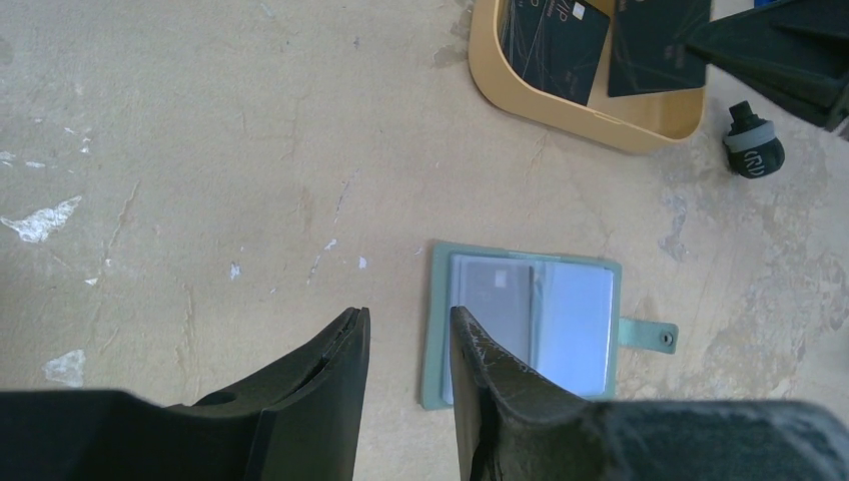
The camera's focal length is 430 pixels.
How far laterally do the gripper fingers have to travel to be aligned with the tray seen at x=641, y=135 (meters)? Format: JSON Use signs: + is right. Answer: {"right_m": 0.160}
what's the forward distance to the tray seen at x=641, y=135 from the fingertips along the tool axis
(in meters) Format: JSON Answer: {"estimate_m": 0.185}
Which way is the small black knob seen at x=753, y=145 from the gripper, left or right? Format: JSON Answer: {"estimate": "right"}
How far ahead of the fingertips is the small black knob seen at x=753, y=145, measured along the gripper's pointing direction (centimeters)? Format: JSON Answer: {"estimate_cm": 23.4}
